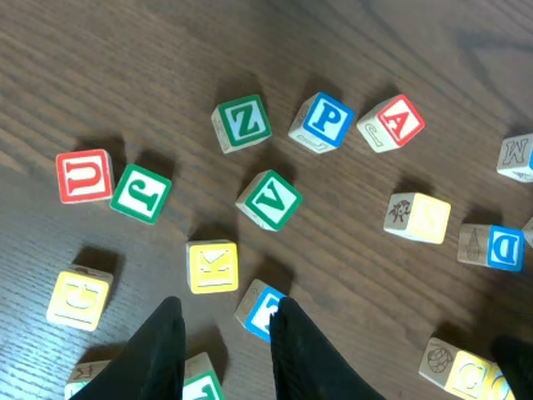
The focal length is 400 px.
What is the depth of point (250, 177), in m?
0.29
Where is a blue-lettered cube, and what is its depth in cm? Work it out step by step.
Position in the image: (257, 312)
Opposite edges: (249, 332), (273, 288)
Size in pixels = sqrt((273 - 249)^2 + (332 - 288)^2) = 50 px
Actual size ≈ 3.2 cm
Distance = focal length * actual size / size in pixels = 400 * 3.2 / 50 = 25.6 cm
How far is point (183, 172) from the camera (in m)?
0.28
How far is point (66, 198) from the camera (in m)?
0.24
